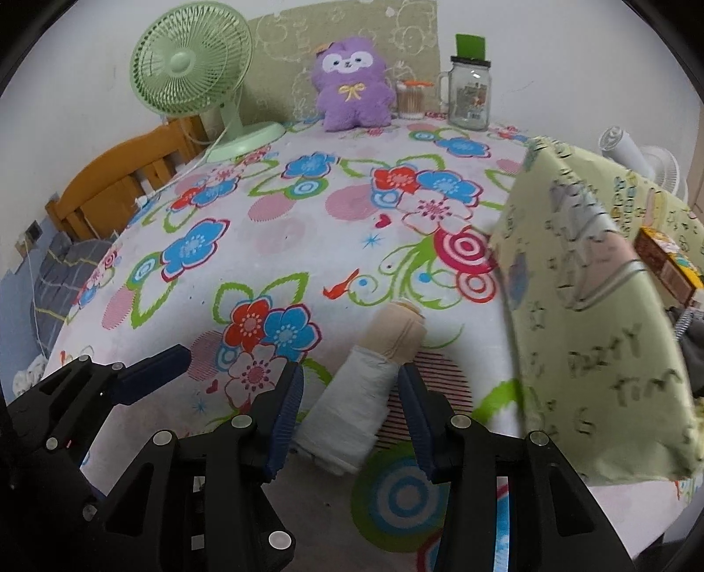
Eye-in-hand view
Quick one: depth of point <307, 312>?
17.6 centimeters
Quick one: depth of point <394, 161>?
30.3 centimeters
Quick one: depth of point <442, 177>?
26.8 centimeters
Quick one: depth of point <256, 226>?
24.7 centimeters
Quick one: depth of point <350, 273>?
19.2 centimeters
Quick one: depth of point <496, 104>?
43.0 centimeters
